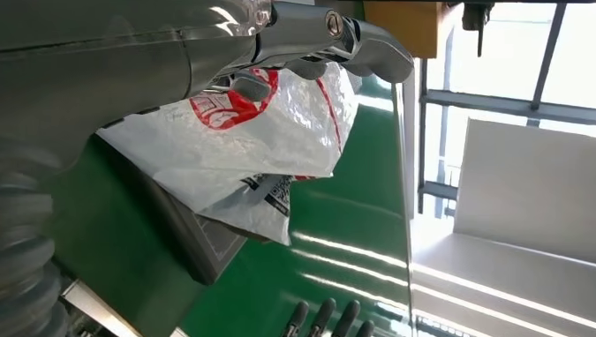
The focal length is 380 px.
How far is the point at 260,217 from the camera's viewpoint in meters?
0.303

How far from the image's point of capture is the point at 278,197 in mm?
307

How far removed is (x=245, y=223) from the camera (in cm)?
30.0

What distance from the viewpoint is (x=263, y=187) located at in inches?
11.92

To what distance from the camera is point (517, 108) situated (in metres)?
2.790
